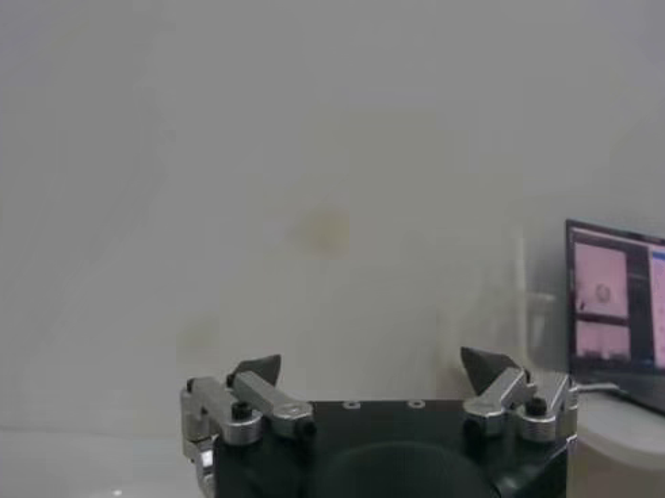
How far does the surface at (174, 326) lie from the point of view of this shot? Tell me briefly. Maybe 64.6cm.
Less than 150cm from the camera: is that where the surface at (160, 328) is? Yes
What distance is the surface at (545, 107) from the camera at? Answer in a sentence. The surface at (545, 107) sits about 79.5cm away.
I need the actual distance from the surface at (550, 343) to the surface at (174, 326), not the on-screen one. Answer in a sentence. They're about 59.6cm apart.
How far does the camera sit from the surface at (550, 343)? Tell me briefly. Around 72.2cm.
